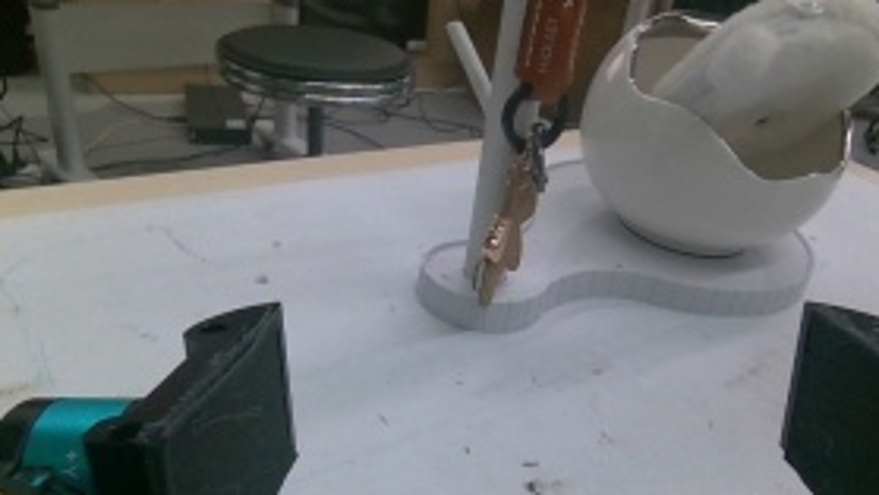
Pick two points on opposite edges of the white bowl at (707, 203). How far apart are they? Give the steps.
Actual span ≈ 12.5 cm
Edge pixels: (599, 73), (805, 219)
Span in the image = √((805 − 599)² + (219 − 73)²) = 252 px
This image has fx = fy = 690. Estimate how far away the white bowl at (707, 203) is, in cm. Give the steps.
Depth = focal length × actual span ÷ span in the image = 690 × 12.5 ÷ 252 = 34.2 cm
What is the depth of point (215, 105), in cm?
215.5
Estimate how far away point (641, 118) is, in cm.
31.8
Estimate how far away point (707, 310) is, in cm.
34.0
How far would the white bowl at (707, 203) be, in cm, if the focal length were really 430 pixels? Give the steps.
Depth = focal length × actual span ÷ span in the image = 430 × 12.5 ÷ 252 = 21.3 cm
